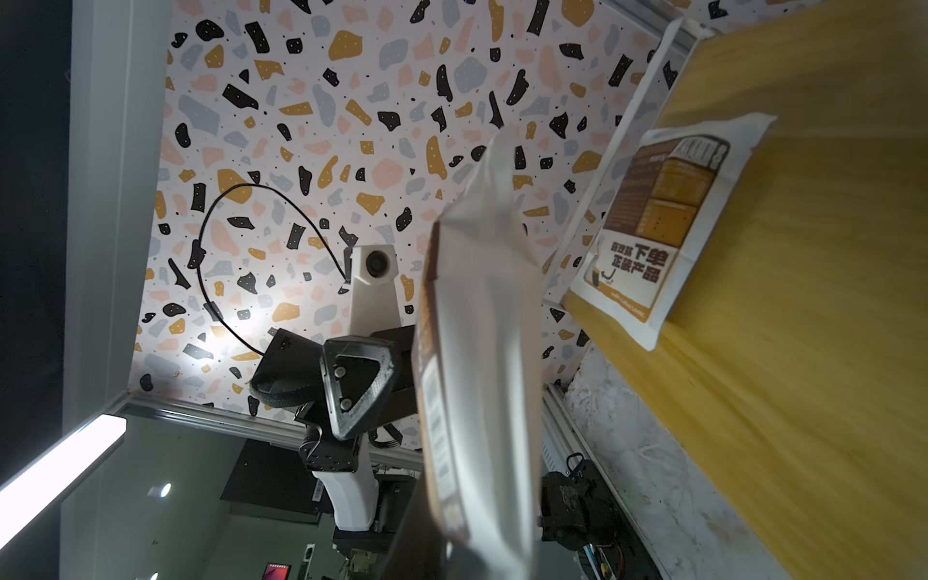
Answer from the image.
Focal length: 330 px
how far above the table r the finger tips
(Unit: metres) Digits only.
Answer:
0.118
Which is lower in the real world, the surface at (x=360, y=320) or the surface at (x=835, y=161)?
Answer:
surface at (x=835, y=161)
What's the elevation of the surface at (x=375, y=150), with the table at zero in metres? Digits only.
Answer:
0.230
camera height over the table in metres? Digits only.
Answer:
0.157
